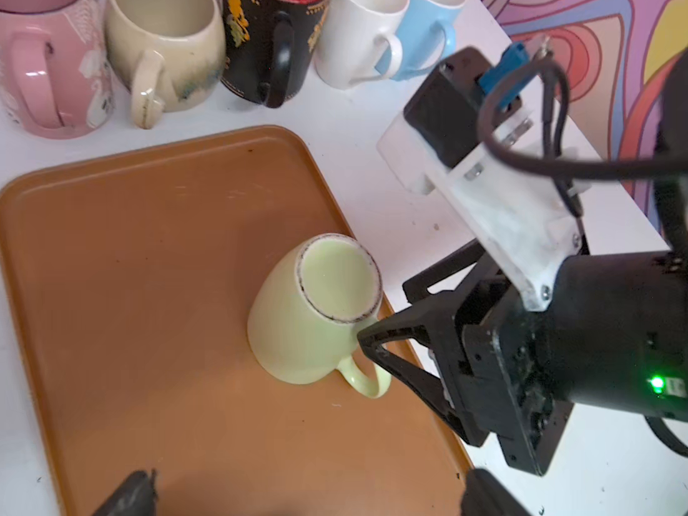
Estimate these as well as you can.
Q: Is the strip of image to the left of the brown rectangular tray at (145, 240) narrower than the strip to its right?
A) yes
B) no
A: A
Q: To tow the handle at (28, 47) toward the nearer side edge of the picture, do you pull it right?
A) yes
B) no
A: B
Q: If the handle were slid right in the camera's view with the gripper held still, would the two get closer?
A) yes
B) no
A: A
